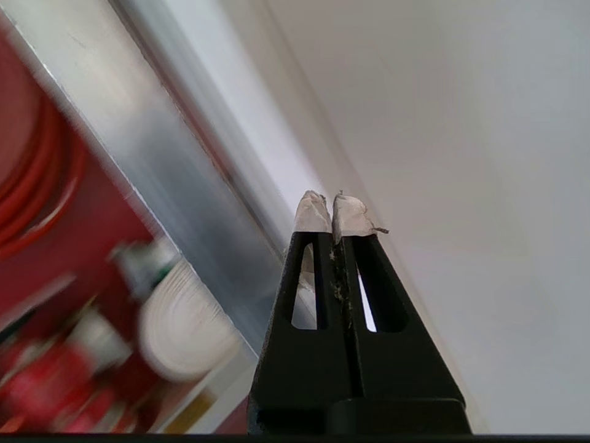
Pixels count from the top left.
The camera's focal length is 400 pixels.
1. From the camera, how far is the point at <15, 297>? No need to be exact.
From the viewpoint of this photo, the point at <15, 297> is 60 centimetres away.
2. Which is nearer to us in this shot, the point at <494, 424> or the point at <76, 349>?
Out of the point at <494, 424> and the point at <76, 349>, closest to the camera is the point at <76, 349>.
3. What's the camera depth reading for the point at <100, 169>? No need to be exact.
Along the camera's viewing axis, the point at <100, 169> is 66 centimetres out.
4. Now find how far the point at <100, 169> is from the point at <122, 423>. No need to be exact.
The segment joining the point at <122, 423> and the point at <100, 169> has a length of 41 centimetres.
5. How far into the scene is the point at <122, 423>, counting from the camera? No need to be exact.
In this image, the depth of the point at <122, 423> is roughly 62 centimetres.
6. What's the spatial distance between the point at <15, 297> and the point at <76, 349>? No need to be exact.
Between the point at <15, 297> and the point at <76, 349>, the distance is 13 centimetres.
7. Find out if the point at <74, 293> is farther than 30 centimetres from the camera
Yes
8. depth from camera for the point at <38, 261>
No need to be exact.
The distance from the camera to the point at <38, 261> is 62 centimetres.
